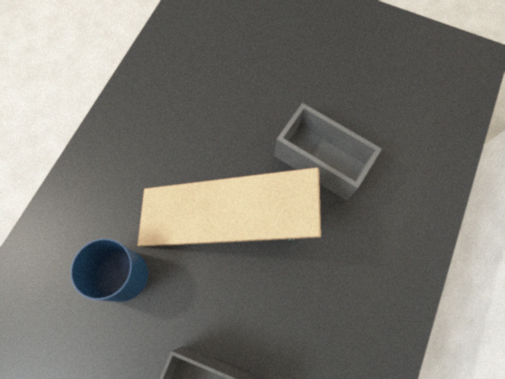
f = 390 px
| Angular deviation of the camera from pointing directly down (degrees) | 18 |
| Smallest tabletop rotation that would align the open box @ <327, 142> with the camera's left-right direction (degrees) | 34 |
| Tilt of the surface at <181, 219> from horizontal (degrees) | 24 |
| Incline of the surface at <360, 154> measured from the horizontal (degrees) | 90 |
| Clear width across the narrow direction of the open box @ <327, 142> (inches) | 2.1 |
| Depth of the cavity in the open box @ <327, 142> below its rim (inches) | 2.0 |
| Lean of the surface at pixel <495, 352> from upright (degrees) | 0 |
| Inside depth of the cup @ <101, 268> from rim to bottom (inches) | 2.9 |
